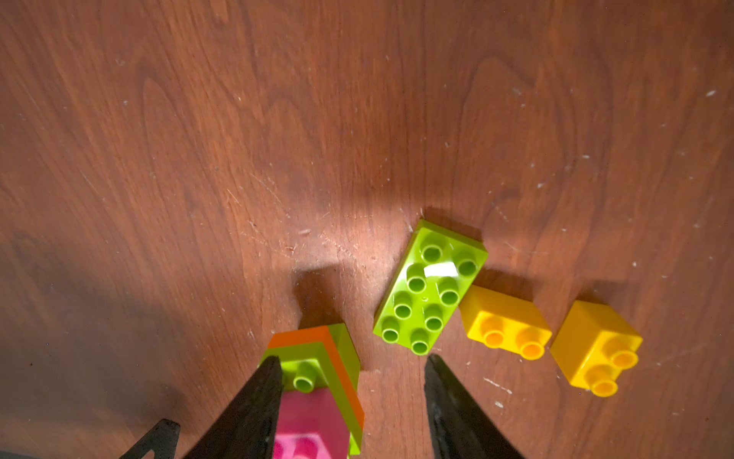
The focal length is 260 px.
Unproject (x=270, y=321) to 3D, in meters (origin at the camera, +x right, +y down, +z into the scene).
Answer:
(-0.054, 0.055, 0.160)

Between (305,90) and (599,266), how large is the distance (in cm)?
15.0

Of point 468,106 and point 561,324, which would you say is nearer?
point 468,106

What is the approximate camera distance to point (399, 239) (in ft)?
0.415

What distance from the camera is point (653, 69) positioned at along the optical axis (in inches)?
3.52

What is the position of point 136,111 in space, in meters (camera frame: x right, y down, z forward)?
(-0.106, -0.051, 0.124)

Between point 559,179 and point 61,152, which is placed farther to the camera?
point 61,152

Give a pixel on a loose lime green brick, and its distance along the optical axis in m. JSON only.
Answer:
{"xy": [431, 286], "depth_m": 0.119}

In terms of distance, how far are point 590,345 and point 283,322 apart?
0.154 meters

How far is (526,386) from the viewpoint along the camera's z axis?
148 millimetres

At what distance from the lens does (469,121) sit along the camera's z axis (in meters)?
0.103

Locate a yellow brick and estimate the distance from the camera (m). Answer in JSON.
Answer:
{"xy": [506, 322], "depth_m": 0.112}

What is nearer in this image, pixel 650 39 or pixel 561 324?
pixel 650 39

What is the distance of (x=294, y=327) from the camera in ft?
0.521

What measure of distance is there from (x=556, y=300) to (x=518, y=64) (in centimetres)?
10.2

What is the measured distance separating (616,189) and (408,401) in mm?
153

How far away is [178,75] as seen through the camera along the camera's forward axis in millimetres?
115

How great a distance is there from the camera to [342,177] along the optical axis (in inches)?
4.71

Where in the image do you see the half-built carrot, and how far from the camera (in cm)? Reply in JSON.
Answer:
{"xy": [313, 349], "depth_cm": 11.9}

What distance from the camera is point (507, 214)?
114mm
